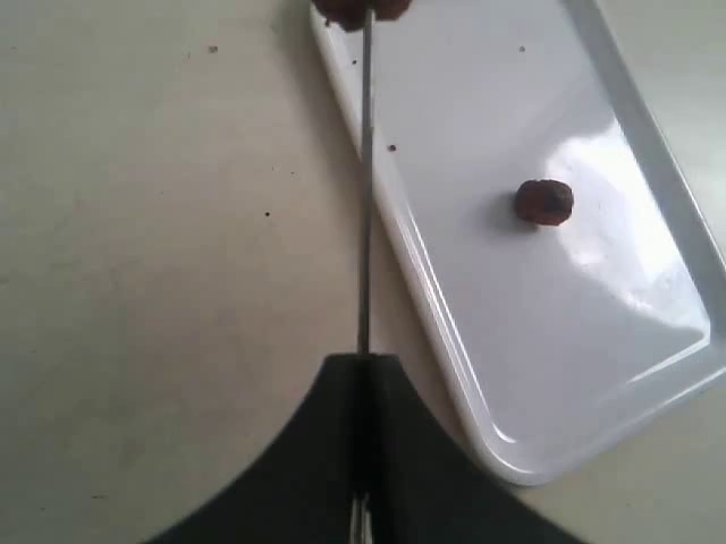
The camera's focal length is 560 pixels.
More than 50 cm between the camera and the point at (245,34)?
No
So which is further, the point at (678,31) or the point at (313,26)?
The point at (678,31)
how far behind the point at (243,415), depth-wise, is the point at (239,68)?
4.3 cm
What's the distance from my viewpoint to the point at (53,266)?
20.7 cm
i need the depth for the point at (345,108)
26.5 cm
